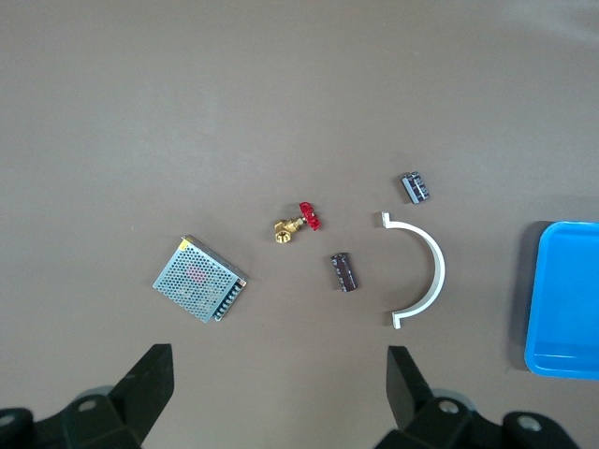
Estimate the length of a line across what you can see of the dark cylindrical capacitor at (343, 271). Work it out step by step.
True size ≈ 6.5 cm
Opposite edges: (338, 254), (350, 290)
Size in pixels = √((350 − 338)² + (290 − 254)²) = 38 px
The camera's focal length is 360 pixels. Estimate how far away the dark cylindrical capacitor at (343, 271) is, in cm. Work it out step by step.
Distance from the camera = focal length × true size / size in pixels = 360 × 6.5 / 38 = 61.6 cm
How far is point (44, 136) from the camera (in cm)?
61.7
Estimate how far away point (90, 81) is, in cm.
60.5
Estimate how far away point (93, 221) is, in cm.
63.1
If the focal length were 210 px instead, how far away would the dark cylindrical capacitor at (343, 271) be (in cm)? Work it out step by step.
Distance from the camera = focal length × true size / size in pixels = 210 × 6.5 / 38 = 35.9 cm
